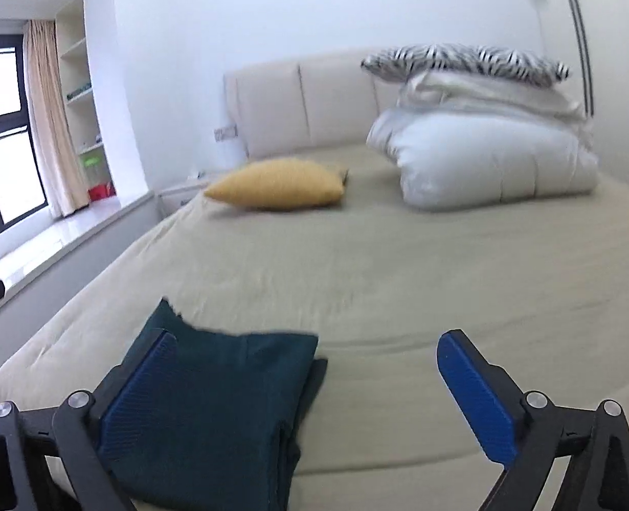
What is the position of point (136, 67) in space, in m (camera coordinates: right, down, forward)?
(-1.319, -1.385, 1.770)

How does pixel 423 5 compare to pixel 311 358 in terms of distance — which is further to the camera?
pixel 423 5

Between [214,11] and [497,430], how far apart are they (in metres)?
2.644

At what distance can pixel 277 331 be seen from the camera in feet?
1.578

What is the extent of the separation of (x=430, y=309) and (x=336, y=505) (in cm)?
33.0

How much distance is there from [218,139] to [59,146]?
144.0 centimetres

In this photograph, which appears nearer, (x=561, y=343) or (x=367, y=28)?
(x=561, y=343)

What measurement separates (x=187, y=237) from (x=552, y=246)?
96.2 cm

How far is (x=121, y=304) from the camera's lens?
1.949 feet

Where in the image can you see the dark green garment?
(219,420)

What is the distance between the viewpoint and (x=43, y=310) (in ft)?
3.355

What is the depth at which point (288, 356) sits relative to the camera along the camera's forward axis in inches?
15.31

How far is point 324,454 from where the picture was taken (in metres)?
0.289

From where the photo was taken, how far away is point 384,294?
533mm

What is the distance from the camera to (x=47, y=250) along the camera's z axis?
1.219m

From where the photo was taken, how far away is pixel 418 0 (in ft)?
5.012

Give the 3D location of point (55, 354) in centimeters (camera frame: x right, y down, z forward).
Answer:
(-50.7, 20.3, 44.7)

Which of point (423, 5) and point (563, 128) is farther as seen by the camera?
point (423, 5)

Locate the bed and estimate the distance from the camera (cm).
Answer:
(418, 272), 57.3 cm
